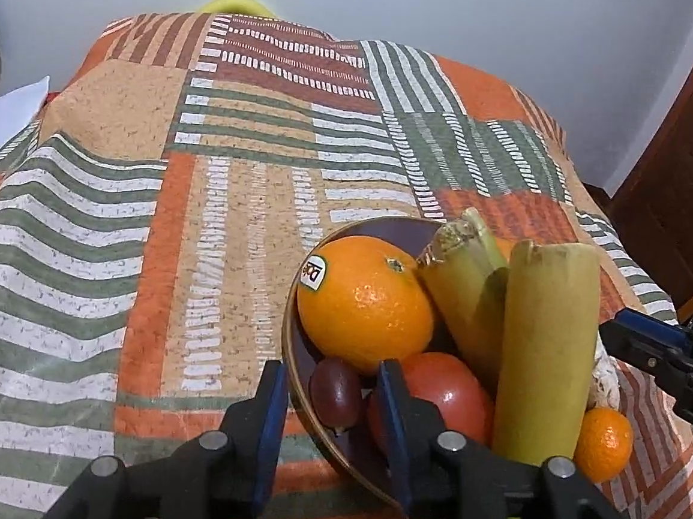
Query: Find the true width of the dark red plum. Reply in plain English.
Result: Edge to edge, the dark red plum spans 2.0 centimeters.
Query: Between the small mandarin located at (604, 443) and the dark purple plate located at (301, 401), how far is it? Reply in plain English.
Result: The direct distance between the dark purple plate and the small mandarin works out to 13.4 centimeters.
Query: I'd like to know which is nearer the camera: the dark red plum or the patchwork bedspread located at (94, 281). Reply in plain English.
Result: Between the dark red plum and the patchwork bedspread, the one more in the foreground is the dark red plum.
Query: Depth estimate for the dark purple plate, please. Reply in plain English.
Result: The distance from the camera to the dark purple plate is 13.6 centimeters.
